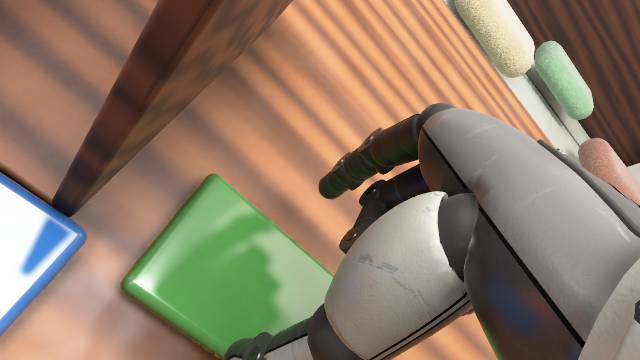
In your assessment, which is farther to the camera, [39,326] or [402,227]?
[39,326]

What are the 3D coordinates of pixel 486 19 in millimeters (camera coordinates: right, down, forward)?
(521, -502, 1249)

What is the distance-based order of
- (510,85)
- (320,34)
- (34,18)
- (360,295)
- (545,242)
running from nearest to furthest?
(545,242) < (360,295) < (34,18) < (320,34) < (510,85)

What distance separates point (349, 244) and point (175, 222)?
67 millimetres

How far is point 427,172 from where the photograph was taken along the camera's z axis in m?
0.097

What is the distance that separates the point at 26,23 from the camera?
5.73 inches

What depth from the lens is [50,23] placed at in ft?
0.496

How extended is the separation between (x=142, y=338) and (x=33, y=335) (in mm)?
32

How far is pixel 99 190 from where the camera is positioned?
14.6 centimetres

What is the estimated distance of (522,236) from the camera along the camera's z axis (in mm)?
62

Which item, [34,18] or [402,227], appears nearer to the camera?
[402,227]

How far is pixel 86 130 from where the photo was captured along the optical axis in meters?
0.146

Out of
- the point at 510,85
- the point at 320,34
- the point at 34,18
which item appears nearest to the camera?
the point at 34,18

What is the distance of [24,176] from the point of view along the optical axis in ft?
0.420

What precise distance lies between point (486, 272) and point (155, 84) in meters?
0.067

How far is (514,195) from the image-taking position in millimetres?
68

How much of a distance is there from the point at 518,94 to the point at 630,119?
81.0 centimetres

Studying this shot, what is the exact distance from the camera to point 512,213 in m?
0.066

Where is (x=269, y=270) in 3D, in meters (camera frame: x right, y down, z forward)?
(-0.021, 0.038, 0.169)

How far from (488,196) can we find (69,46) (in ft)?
0.523

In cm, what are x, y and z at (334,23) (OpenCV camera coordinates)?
(1.1, -11.4, 29.0)

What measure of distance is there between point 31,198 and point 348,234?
0.102 m
